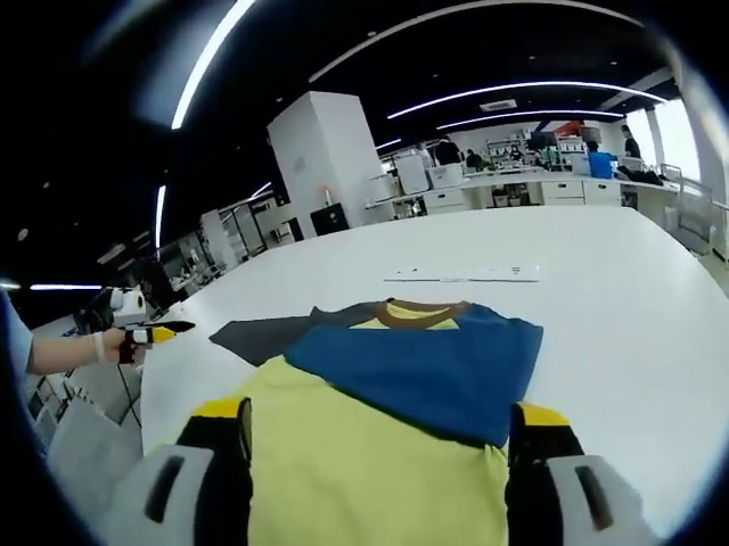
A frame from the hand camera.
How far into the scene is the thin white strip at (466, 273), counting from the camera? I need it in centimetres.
about 40 centimeters
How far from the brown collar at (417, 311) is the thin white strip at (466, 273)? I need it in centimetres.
about 14 centimeters
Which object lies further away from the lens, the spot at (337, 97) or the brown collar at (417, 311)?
the spot at (337, 97)
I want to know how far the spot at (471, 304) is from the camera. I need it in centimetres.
about 31 centimeters
